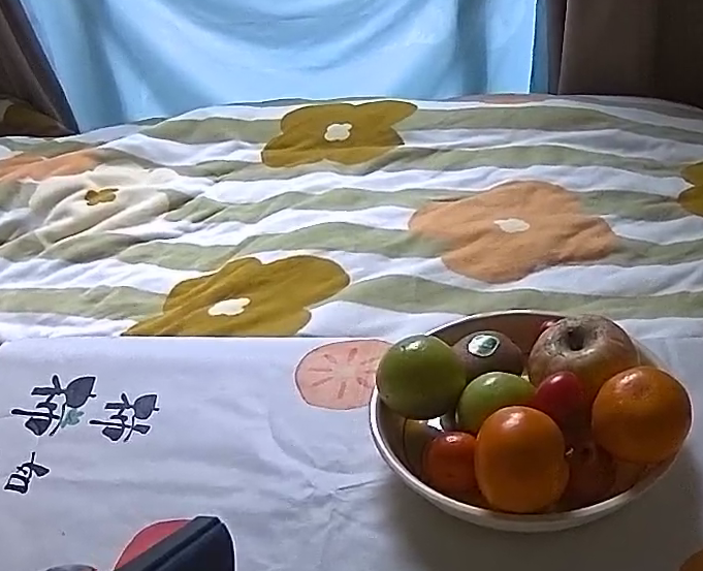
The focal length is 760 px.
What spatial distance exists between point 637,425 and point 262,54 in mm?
1571

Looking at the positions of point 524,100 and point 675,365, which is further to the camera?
point 524,100

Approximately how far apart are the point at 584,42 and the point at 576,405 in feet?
4.334

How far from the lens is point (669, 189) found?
114.3cm

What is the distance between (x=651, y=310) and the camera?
88.5 cm

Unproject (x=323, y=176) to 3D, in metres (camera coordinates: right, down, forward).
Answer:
(-0.049, -0.185, 1.300)

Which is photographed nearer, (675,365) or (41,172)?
(675,365)

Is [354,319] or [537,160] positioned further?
[537,160]

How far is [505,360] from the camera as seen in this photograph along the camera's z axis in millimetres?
502

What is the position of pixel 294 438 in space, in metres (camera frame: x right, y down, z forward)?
(-0.040, 0.103, 0.518)

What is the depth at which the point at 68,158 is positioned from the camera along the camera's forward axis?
4.697ft

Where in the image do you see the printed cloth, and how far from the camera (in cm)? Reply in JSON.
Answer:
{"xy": [254, 451], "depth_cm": 51.0}

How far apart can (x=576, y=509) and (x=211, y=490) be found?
0.759 feet

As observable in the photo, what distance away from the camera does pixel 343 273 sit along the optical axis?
1.020m

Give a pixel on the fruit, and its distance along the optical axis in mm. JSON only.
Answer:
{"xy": [528, 419], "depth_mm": 405}

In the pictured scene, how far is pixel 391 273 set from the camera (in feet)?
3.311

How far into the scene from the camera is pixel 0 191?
4.386 feet

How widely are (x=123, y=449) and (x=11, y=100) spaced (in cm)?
158.4

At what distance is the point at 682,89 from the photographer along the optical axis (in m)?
1.553

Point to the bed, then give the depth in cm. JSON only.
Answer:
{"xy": [357, 203], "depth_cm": 118.7}
